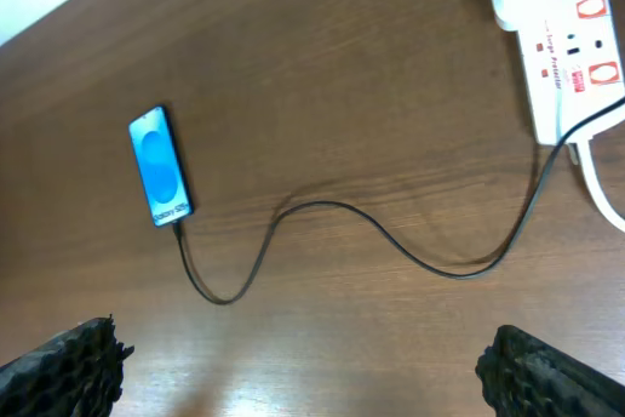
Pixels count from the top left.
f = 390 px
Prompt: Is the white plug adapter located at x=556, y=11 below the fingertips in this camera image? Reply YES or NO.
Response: NO.

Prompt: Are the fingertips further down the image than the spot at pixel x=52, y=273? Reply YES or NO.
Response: YES.

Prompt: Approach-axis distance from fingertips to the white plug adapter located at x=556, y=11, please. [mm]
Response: 285 mm or so.

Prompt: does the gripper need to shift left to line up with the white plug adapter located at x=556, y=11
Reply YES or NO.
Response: NO.

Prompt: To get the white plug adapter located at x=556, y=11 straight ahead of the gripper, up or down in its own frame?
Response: You'd move up.

